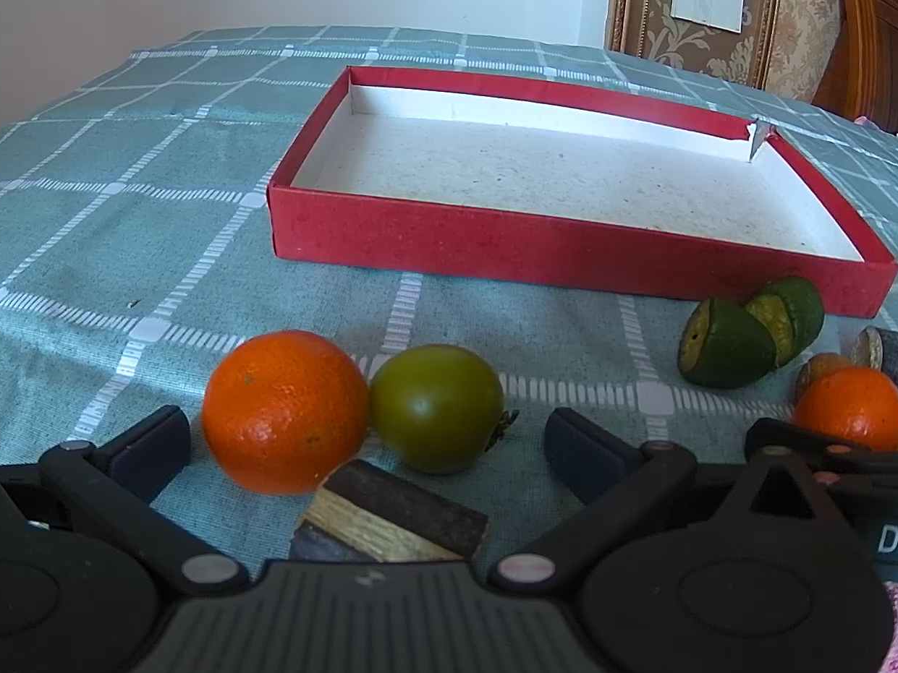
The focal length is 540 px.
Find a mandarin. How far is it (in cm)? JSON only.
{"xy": [284, 401], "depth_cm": 12.2}
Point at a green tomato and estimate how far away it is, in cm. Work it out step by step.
Pixel: (438, 398)
Opposite edges: (371, 409), (502, 409)
Apparent size = 502 - 371 = 131 px
True size ~ 3.4 cm
Distance from the camera = focal length * true size / apparent size = 540 * 3.4 / 131 = 14.0 cm
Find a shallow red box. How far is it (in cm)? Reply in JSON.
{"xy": [454, 173], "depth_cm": 28.4}
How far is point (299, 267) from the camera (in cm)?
22.1
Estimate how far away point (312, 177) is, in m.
0.26
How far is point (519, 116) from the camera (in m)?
0.34
